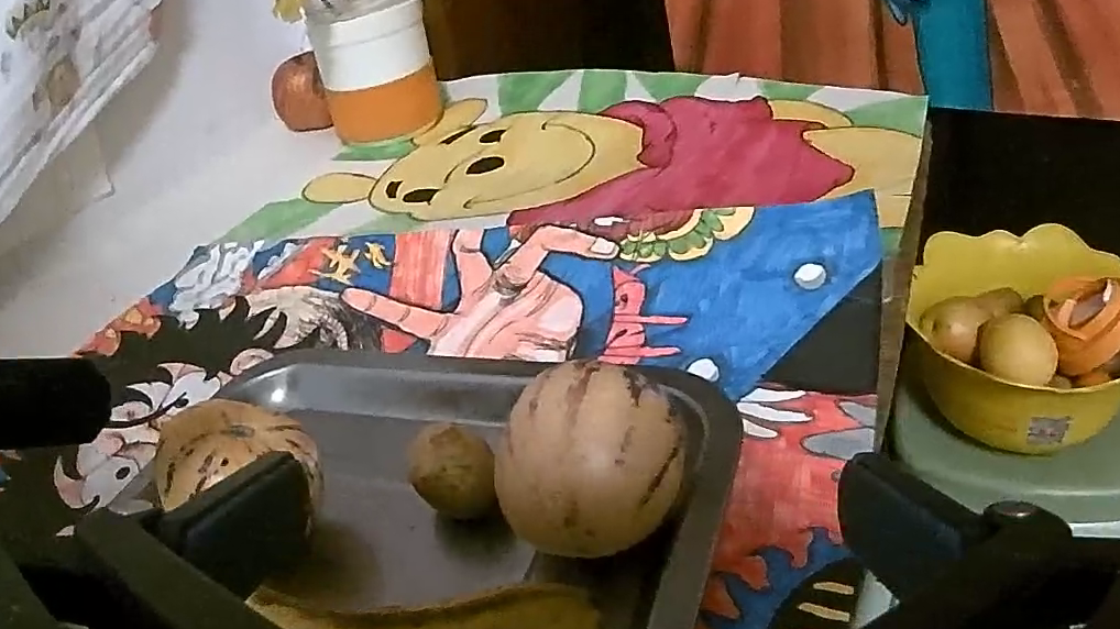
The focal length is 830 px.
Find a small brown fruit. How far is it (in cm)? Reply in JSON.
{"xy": [454, 470], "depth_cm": 23.3}
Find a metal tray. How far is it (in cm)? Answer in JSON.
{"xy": [696, 495], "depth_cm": 21.4}
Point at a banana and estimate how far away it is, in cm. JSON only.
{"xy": [454, 627], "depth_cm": 16.9}
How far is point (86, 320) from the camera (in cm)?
40.3
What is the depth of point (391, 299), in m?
0.352
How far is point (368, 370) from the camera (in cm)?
29.9
